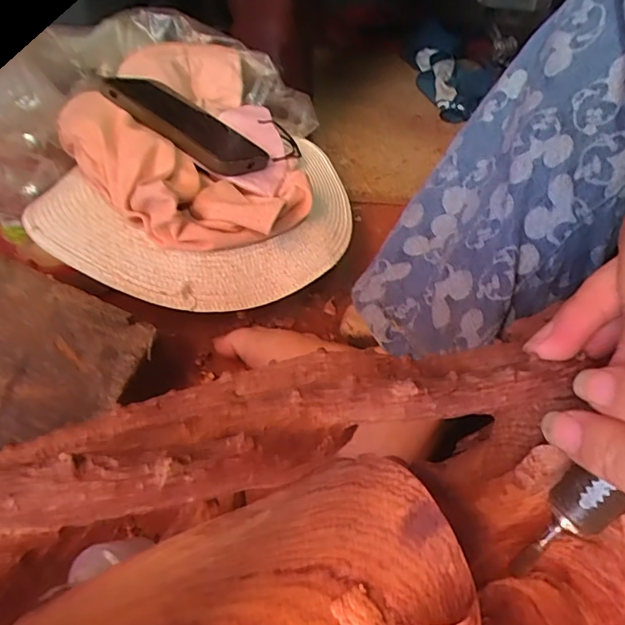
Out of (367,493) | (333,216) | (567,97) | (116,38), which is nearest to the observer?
(367,493)

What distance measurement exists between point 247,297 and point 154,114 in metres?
0.180

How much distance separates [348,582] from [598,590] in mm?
80

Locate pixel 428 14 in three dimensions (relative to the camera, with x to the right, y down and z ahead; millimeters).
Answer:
(229, -590, 1060)

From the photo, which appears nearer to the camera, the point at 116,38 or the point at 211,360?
the point at 211,360

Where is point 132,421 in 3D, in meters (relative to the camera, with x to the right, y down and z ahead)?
(-0.051, 0.031, 0.152)

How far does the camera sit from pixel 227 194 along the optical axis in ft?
1.483

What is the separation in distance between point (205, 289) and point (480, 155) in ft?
0.772

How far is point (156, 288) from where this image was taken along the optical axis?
0.417 m

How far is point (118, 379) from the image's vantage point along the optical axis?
373 millimetres

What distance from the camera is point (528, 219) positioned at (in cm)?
34.7

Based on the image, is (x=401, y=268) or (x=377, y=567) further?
(x=401, y=268)

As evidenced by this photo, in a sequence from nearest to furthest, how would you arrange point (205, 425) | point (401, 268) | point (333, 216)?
point (205, 425)
point (401, 268)
point (333, 216)

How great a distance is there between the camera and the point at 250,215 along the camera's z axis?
439 mm

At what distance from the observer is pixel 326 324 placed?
1.689 feet

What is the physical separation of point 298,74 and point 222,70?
12.79 inches

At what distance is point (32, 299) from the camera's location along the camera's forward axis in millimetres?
395

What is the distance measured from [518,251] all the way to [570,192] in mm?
49

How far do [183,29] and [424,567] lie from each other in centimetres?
63.4

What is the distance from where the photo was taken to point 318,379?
17.1 centimetres

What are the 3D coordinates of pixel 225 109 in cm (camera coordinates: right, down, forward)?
(-8.8, -20.5, 54.2)

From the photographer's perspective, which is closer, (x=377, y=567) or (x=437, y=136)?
(x=377, y=567)

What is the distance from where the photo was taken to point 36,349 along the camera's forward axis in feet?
1.250
